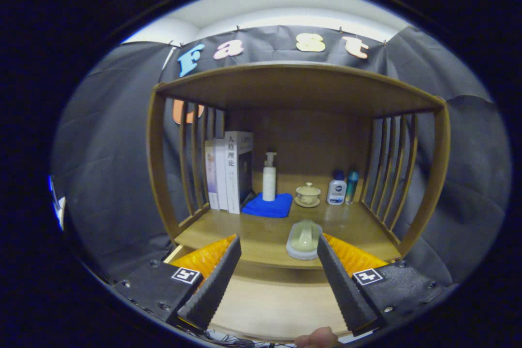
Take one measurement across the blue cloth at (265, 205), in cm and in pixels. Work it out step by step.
True size ≈ 13.8 cm
Edges: (245, 205), (290, 205)
Size in the image = 290 - 245 = 45 px
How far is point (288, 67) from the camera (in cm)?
17.8
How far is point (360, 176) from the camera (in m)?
0.524
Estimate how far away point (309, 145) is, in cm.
51.3
